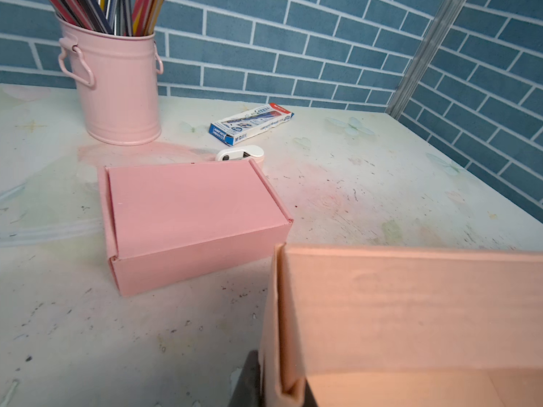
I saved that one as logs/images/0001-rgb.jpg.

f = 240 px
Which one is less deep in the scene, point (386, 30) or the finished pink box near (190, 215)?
finished pink box near (190, 215)

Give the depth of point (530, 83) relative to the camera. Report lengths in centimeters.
53.7

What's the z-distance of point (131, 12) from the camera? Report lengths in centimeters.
29.0

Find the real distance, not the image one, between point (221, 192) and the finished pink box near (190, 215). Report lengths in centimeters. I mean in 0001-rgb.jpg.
4.3

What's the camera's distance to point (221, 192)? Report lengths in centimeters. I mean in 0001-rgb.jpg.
24.1

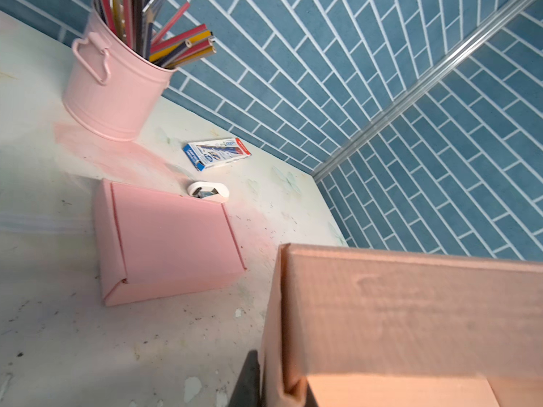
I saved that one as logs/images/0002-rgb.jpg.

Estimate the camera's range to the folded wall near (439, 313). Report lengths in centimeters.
6.5

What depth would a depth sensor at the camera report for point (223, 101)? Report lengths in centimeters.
58.6

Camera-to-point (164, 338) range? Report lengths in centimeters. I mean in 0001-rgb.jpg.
17.4

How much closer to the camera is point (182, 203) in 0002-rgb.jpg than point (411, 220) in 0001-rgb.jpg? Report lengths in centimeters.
7.0

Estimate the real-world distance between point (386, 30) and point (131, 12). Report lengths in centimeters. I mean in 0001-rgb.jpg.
58.6

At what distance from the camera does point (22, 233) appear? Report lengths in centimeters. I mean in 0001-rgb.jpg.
20.7

